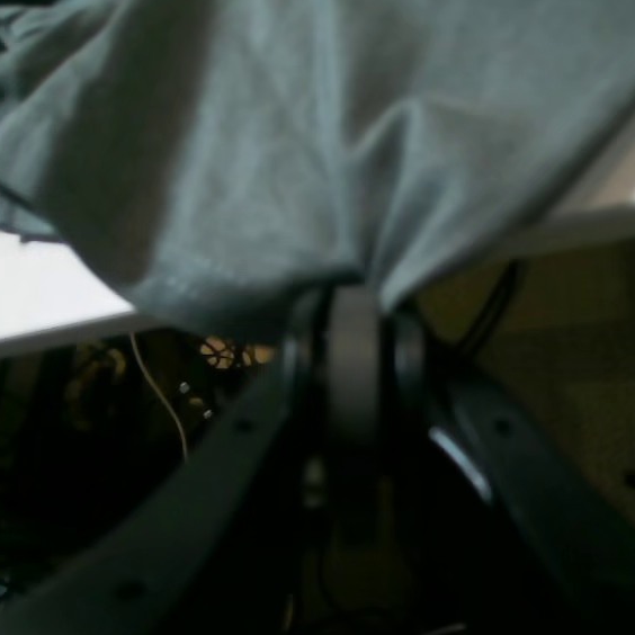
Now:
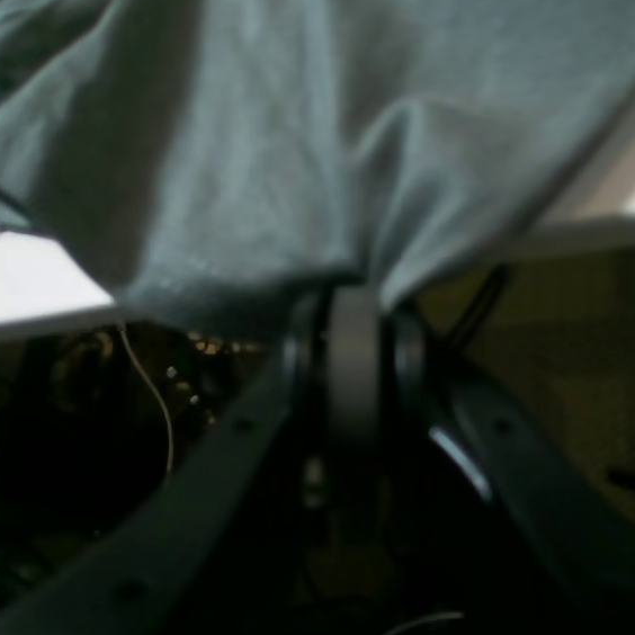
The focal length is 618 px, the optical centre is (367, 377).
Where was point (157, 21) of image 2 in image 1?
[170, 31]
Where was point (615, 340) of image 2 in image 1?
[628, 342]
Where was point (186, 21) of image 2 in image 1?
[199, 30]
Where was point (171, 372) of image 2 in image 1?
[184, 387]
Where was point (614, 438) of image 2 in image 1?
[630, 441]
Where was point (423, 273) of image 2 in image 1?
on the gripper
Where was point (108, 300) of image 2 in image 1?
[129, 306]
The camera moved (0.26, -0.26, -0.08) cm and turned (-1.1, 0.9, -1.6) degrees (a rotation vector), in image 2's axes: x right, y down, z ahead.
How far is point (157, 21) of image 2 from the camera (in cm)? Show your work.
In image 1: (170, 31)
Lens distortion: small
With the camera's turn undone = (170, 31) rotated by (1.1, -0.9, 1.6) degrees = (167, 8)
Parallax in y = 8 - 21 = -13 px
Pixels from centre = 8 - 377 = -369 px
Depth = (focal length · move down - pixels from centre · move ahead) / parallax = (618 · (-0.26) - (-369) · (-0.08)) / (-13) = (-160.68 - 29.52) / (-13) = -190.2 / (-13) = 14.6 cm
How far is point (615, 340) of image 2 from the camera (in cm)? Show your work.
In image 1: (628, 342)
Lens distortion: small
With the camera's turn undone = (628, 342) rotated by (1.1, -0.9, 1.6) degrees = (618, 337)
Parallax in x = 618 - 615 = 3 px, too small to triangulate
Depth by eye ≈ 76.4 cm
